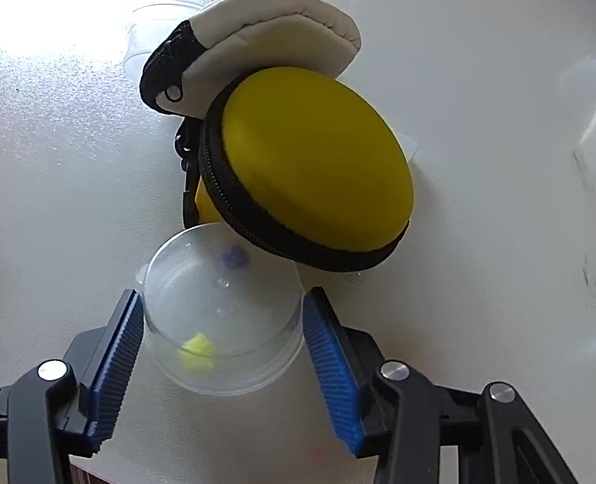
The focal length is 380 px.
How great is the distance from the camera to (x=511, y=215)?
169 mm

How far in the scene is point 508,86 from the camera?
0.665ft

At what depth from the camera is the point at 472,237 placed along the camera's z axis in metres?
0.163

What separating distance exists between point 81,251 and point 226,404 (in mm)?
89

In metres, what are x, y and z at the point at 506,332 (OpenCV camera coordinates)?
(0.094, 0.041, 0.148)

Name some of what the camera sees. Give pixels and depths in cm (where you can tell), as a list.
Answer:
- yellow round pouch (308, 182): 10.8 cm
- white table (23, 126): 16.6 cm
- clear plastic cup (224, 318)
- white-and-black pouch (264, 42): 10.9 cm

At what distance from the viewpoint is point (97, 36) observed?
7.70 inches

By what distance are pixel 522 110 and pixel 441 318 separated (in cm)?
14.3

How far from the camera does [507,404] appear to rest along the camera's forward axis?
0.231 ft

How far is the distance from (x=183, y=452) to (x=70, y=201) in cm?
12.2

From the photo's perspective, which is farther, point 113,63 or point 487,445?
point 113,63

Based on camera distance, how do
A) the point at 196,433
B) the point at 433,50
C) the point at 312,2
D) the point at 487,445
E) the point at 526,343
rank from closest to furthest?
the point at 487,445 → the point at 312,2 → the point at 196,433 → the point at 526,343 → the point at 433,50

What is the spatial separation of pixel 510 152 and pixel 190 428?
0.202 meters

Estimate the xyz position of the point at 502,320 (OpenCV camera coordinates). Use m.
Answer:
(0.093, 0.036, 0.150)

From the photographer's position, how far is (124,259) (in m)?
0.146

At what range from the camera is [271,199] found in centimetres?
10.4

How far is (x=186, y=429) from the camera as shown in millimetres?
125

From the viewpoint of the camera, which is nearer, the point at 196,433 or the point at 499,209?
the point at 196,433
